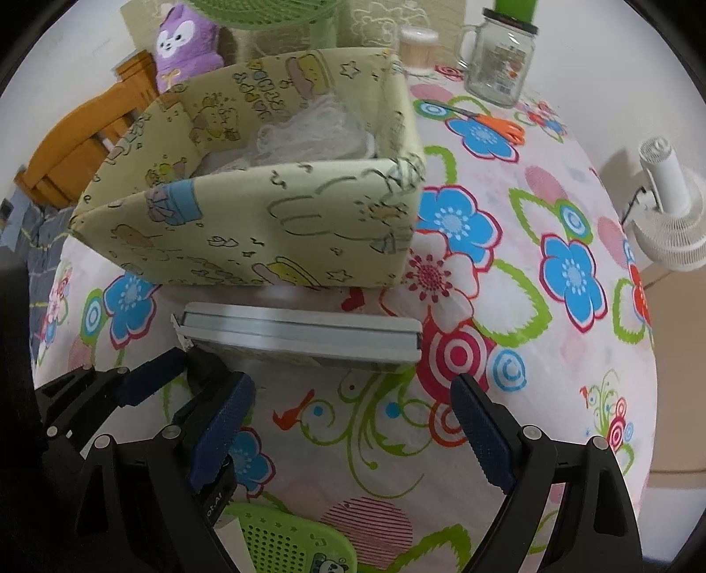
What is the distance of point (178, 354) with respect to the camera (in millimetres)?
144

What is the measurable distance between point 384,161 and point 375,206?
0.018m

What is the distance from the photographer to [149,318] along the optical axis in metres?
0.171

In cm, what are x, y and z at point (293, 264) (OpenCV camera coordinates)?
(-2.9, -1.9, 13.5)

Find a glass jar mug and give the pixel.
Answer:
(498,56)

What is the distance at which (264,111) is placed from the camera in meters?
0.178

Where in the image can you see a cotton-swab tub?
(417,46)

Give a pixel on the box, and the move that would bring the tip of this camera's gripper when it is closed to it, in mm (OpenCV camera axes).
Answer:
[264,228], offset (-37, -67, -22)

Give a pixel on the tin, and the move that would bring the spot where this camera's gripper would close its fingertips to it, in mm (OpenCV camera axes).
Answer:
[300,335], offset (-23, -22, -11)

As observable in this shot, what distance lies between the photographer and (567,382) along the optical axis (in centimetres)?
13.7

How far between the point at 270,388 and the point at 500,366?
140mm

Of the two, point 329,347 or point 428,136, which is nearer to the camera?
point 329,347

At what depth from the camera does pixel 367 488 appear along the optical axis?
0.127m

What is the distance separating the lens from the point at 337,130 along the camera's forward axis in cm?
15.4

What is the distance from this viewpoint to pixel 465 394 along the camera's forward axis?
97 millimetres

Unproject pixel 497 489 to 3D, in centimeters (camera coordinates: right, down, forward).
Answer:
(8.9, 11.4, 11.8)

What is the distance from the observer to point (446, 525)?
0.372ft

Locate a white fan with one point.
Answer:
(670, 211)

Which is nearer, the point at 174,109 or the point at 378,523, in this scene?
the point at 378,523

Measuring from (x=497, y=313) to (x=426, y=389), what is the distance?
0.068 m

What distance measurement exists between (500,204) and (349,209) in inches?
6.38
